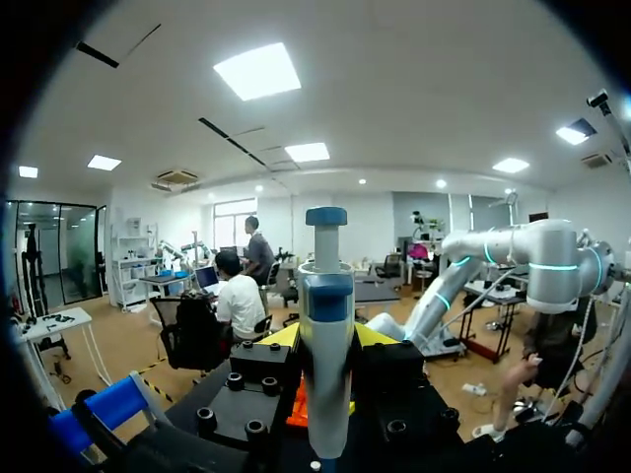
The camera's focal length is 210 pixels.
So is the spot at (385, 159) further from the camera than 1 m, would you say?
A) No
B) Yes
B

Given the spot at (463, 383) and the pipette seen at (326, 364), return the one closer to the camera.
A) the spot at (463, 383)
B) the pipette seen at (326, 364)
B

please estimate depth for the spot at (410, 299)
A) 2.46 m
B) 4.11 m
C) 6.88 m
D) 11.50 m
B

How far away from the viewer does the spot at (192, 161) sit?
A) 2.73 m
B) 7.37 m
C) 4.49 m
A

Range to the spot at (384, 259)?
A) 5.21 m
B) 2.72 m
A

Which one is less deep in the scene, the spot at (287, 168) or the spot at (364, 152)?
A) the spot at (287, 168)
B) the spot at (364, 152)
B

